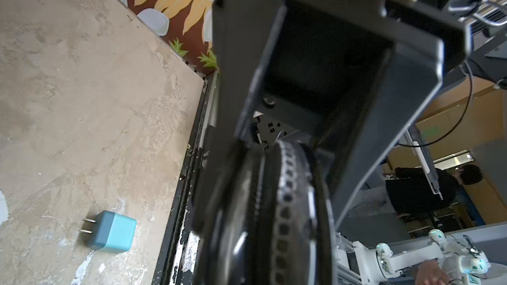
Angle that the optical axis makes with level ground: 30 degrees
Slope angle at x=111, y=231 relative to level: 3 degrees
